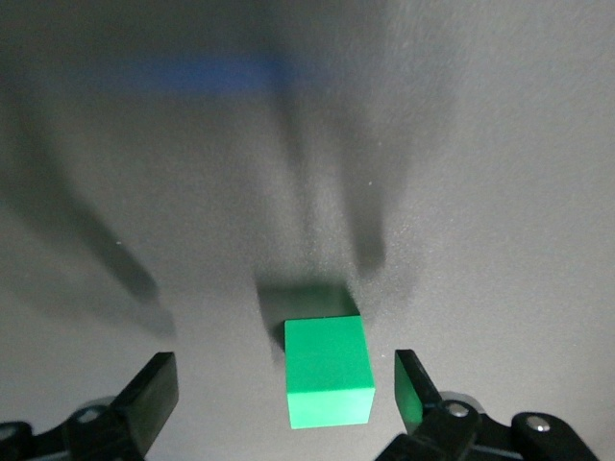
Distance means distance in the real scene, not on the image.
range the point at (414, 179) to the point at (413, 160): 7 mm
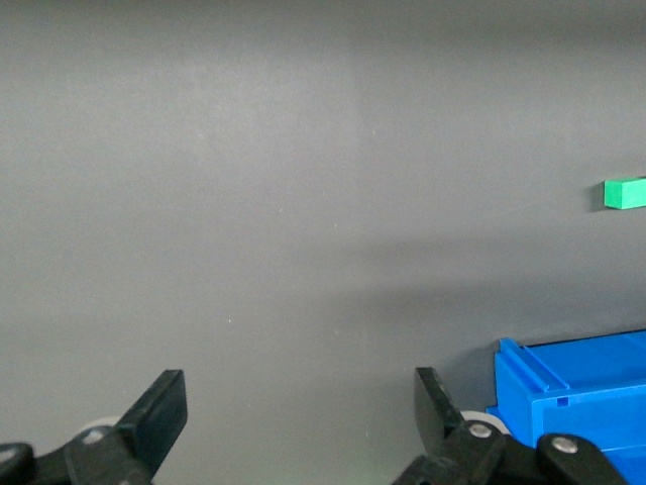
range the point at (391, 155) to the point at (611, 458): 589 mm
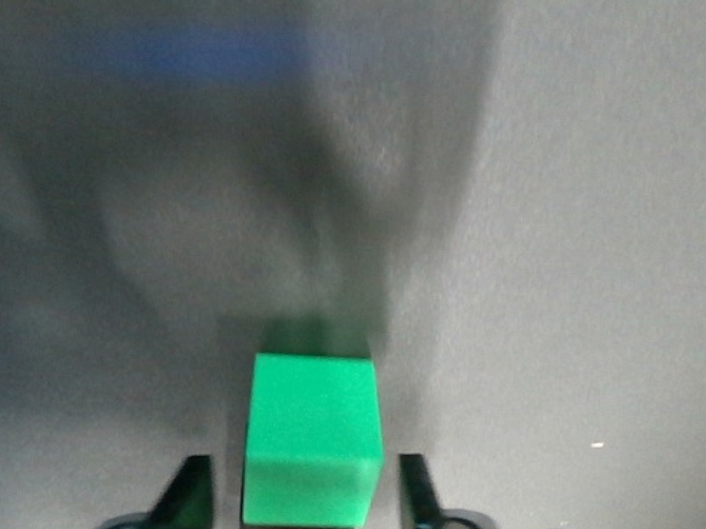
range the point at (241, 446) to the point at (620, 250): 133 mm
